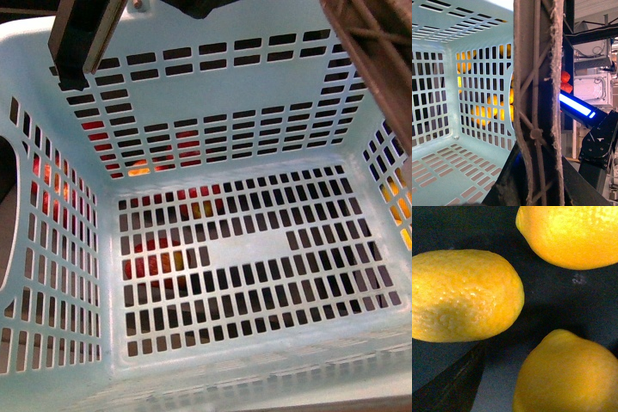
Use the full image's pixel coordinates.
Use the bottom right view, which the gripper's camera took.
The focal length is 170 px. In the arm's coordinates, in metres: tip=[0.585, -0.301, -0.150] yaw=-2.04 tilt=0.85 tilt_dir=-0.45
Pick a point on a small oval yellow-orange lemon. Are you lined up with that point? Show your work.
Small oval yellow-orange lemon: at (572, 377)
Going straight down, the gripper lands at: (551, 349)
Error right in the picture ≈ 0.006 m
Error up in the picture ≈ -0.014 m
Picture right, in the arm's axes = (cos(yaw), sin(yaw)) = (cos(-2.04), sin(-2.04)) = (-0.452, -0.892)
Picture up, in the arm's axes = (-sin(yaw), cos(yaw)) = (0.892, -0.452)
Move = error right × picture right + error up × picture up = 0.006 × (-0.452, -0.892) + (-0.014) × (0.892, -0.452) = (-0.015, 0.001) m
New position = tip + move = (0.585, -0.301) + (-0.015, 0.001) = (0.570, -0.300) m
Distance to move = √((-0.015)² + 0.001²) = 0.015 m
Lined up (within 0.02 m)? 0.015 < 0.02, so yes
